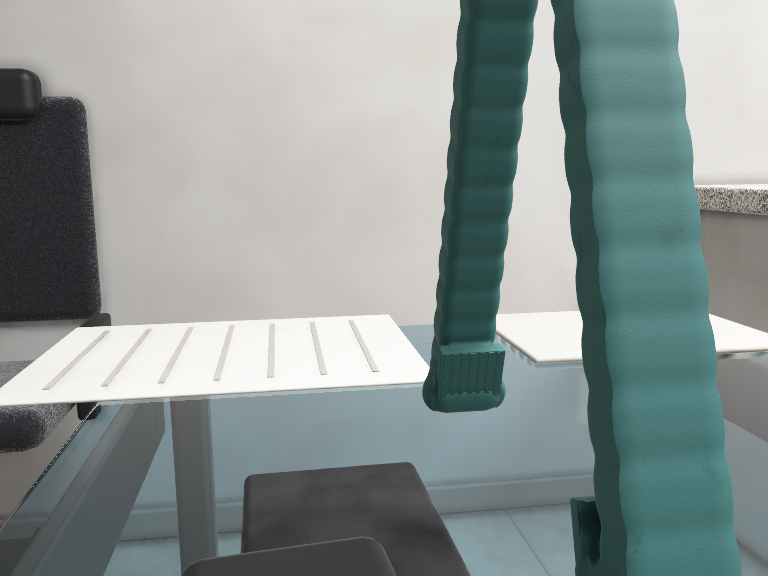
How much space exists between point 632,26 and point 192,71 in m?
1.695

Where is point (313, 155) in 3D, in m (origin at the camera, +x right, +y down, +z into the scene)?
(-0.184, -0.346, 1.824)

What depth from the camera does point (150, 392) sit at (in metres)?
0.743

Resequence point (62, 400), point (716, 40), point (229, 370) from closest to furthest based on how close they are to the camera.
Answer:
point (62, 400), point (229, 370), point (716, 40)

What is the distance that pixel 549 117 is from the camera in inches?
74.84

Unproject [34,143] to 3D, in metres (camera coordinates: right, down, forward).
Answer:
(-0.846, -0.350, 1.690)

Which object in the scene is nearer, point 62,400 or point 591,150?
point 591,150

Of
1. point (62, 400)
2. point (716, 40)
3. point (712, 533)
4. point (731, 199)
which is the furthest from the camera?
point (716, 40)

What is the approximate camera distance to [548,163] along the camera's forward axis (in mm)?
1922

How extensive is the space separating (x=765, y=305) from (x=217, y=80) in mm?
1474

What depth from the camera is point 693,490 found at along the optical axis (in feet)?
0.635

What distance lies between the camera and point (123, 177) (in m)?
1.762

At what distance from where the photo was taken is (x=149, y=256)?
180.4 cm

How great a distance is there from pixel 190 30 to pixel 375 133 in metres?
0.523

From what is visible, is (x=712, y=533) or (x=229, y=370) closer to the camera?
(x=712, y=533)

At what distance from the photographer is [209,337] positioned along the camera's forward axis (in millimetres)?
985

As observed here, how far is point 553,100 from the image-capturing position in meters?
1.895

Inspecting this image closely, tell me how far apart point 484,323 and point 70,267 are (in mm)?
1595

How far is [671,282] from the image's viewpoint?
201 mm

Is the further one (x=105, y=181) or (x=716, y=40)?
(x=716, y=40)

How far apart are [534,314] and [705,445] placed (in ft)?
2.991

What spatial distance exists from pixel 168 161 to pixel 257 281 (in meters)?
0.379

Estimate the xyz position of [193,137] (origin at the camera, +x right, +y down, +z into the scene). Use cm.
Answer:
(-48.3, -38.2, 177.1)
